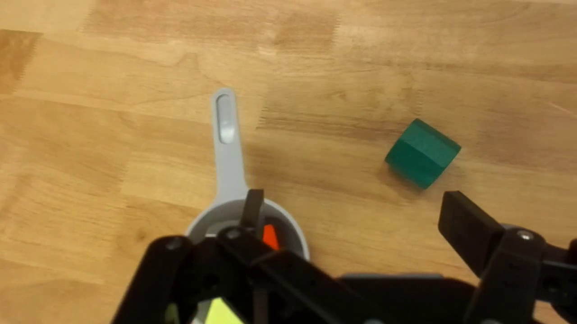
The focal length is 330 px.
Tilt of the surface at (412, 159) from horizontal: 47 degrees
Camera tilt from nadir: 19 degrees
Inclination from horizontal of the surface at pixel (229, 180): 1 degree
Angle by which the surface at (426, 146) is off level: 1 degree
